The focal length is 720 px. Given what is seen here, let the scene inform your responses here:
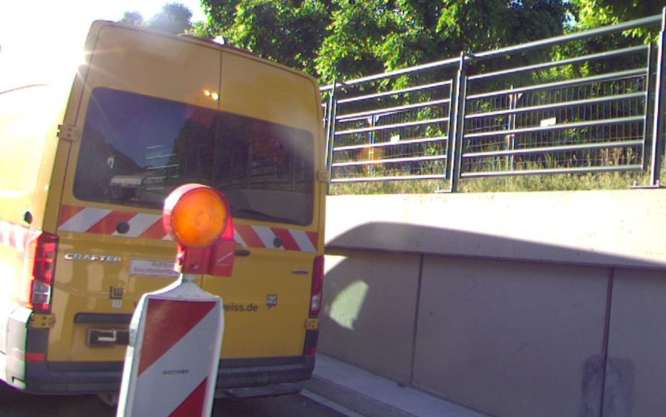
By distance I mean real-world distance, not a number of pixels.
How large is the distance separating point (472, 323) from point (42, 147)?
323 centimetres

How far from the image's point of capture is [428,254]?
20.2 ft

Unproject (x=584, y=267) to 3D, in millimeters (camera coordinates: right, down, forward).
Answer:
(1756, 396, 4864)

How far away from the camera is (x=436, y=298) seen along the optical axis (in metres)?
6.12

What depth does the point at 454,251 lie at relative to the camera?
5901 millimetres

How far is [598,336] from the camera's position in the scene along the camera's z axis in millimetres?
4744

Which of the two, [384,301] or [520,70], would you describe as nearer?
[520,70]

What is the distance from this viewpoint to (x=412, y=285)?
6425 mm

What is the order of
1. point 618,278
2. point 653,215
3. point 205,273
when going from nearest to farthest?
point 205,273 → point 653,215 → point 618,278

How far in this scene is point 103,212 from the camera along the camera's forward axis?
459 centimetres

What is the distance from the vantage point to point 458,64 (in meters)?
6.52

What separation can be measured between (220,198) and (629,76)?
334cm

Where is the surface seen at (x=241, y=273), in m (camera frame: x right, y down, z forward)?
(-0.31, 0.22, 2.62)

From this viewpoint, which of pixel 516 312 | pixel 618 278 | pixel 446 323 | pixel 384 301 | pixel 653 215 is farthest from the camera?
pixel 384 301

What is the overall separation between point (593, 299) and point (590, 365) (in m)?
0.44

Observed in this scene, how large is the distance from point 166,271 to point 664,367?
3.25m

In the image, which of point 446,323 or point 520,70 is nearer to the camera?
point 520,70

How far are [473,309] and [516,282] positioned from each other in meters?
0.52

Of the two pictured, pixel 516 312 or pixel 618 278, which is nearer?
pixel 618 278

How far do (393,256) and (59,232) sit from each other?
10.0 ft

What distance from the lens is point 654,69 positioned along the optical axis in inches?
183

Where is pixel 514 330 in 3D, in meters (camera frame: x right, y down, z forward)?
(1.38, 0.90, 5.38)

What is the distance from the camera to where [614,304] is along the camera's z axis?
15.2 feet
